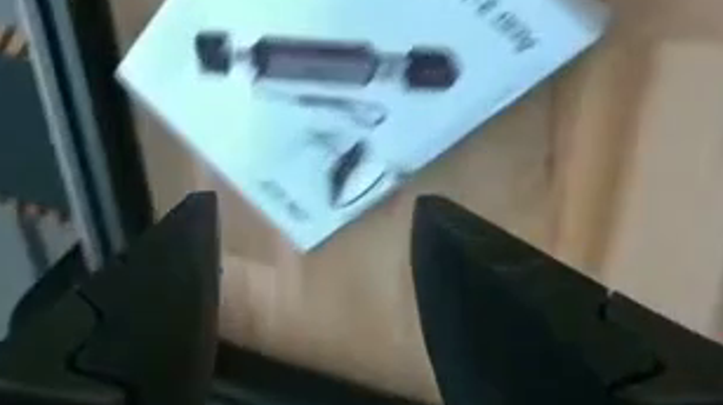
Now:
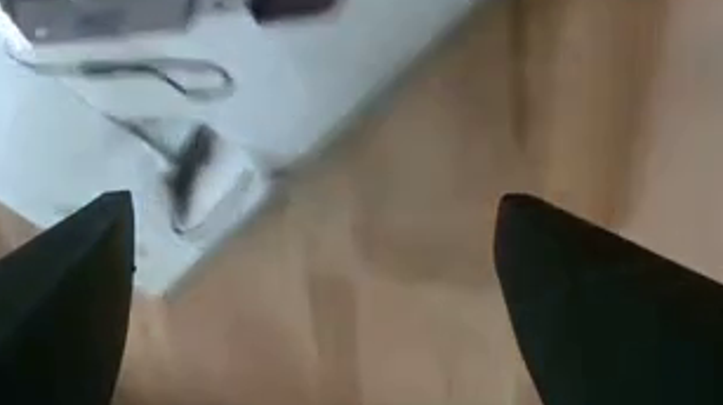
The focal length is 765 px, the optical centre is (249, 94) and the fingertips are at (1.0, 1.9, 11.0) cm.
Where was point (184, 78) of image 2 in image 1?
[360, 111]
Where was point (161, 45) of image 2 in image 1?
[349, 92]
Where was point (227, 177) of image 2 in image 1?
[370, 174]
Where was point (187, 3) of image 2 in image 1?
[370, 71]
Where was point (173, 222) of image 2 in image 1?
[330, 199]
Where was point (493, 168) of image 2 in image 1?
[532, 191]
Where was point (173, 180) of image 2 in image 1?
[335, 172]
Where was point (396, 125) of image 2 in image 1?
[475, 157]
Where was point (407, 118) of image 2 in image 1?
[482, 153]
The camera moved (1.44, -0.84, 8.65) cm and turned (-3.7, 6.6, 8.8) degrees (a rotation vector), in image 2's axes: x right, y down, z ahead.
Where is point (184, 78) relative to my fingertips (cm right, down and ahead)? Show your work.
Match in image 1: (360, 111)
Lens distortion: small
Corrected for the turn = (360, 111) rotated by (3.7, -6.6, -8.8) degrees = (269, 51)
Parallax in x = 269 − 184 = 85 px
Pixels from centre = 269 − 249 = 20 px
Depth = (focal length × move right − pixels from centre × move ahead) / parallax = (765 × 1.44 − 20 × 8.65) / 85 = (1101.6 − 173) / 85 = 928.6 / 85 = 10.9 cm
Right of the camera = (x − centre x) × depth / focal length = (184 − 249) × 10.9 / 765 = -0.9 cm
Down from the camera = (y − centre y) × depth / focal length = (78 − 94) × 10.9 / 765 = -0.2 cm
From the fingertips = (right, down, depth) − fingertips = (-0.9, -0.2, 10.9) − (1.0, 1.9, 11.0) = (-1.9, -2.1, -0.1) cm
Between the fingers? no
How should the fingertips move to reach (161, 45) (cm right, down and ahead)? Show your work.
Match in image 1: (349, 92)
Lens distortion: small
Corrected for the turn = (349, 92) rotated by (3.7, -6.6, -8.8) degrees = (256, 34)
Parallax in x = 256 − 161 = 95 px
Pixels from centre = 256 − 249 = 7 px
Depth = (focal length × move right − pixels from centre × move ahead) / parallax = (765 × 1.44 − 7 × 8.65) / 95 = (1101.6 − 60.55) / 95 = 1041.05 / 95 = 11.0 cm
Right of the camera = (x − centre x) × depth / focal length = (161 − 249) × 11.0 / 765 = -1.3 cm
Down from the camera = (y − centre y) × depth / focal length = (45 − 94) × 11.0 / 765 = -0.7 cm
From the fingertips = (right, down, depth) − fingertips = (-1.3, -0.7, 11.0) − (1.0, 1.9, 11.0) = (-2.3, -2.6, 0.0) cm
Between the fingers? no
